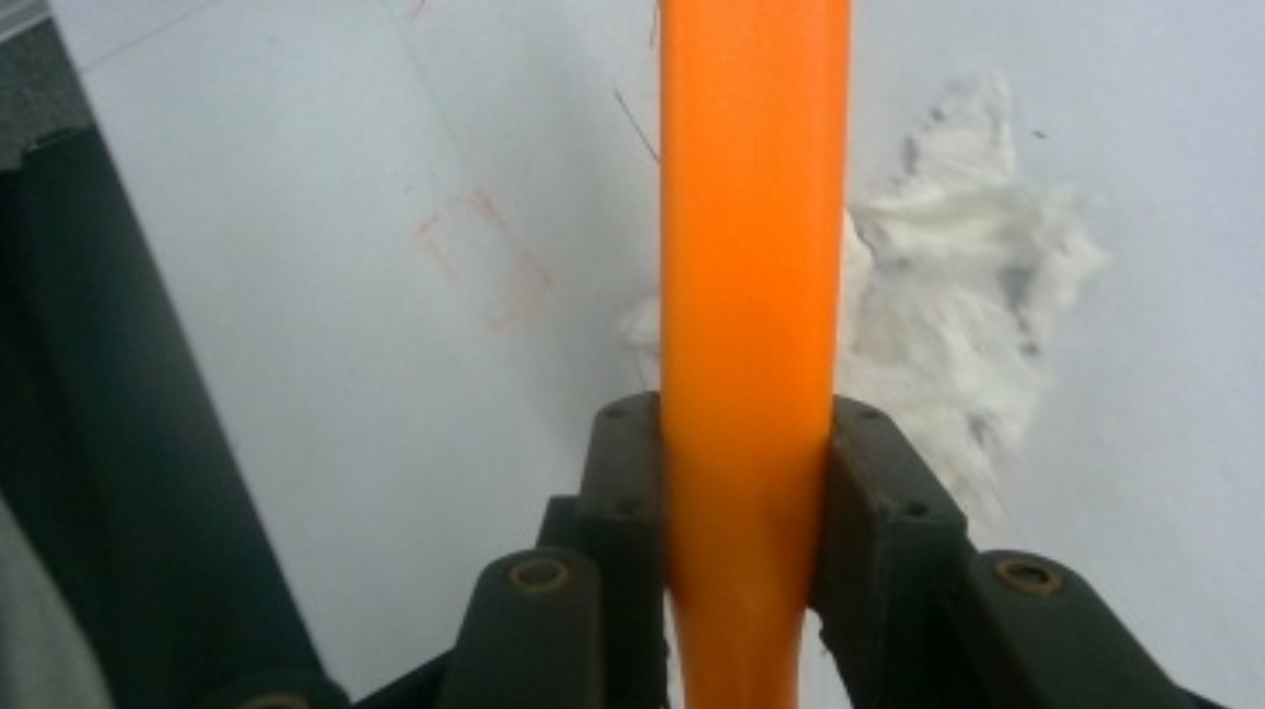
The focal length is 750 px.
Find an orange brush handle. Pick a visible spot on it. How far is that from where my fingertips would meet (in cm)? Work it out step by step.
Where the fingertips would meet: pixel (727, 472), depth ≈ 11.2 cm
Orange brush handle: pixel (755, 70), depth ≈ 8.1 cm
Forward = object depth - fingertip depth = 8.1 - 11.2 = -3.1 cm
Right of the fingertips ≈ 0.1 cm
Down from the fingertips ≈ -4.6 cm
Straight-line distance = √(forward² + right² + down²) = √((-3.1)² + 0.1² + (-4.6)²) = 5.5 cm
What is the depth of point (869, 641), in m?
0.079
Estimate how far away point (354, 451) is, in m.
0.232
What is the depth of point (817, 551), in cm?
9.7
